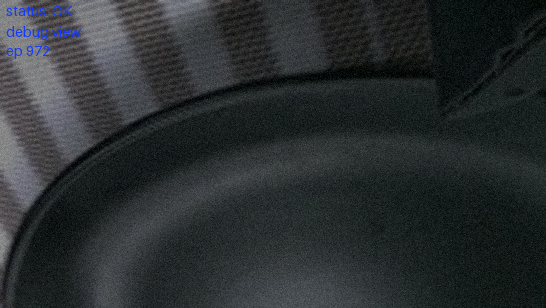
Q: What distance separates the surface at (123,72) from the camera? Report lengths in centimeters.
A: 15.5
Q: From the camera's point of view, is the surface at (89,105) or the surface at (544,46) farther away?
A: surface at (89,105)
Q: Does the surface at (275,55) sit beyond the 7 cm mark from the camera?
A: Yes
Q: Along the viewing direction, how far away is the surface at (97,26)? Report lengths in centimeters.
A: 14.7
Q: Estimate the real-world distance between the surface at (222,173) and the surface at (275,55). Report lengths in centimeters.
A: 3.4
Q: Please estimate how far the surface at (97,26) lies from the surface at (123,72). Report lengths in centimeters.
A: 1.4
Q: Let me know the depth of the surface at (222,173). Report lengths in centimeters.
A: 16.0
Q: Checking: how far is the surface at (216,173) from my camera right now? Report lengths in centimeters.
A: 16.0
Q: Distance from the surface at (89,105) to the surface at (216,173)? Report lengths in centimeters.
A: 3.9
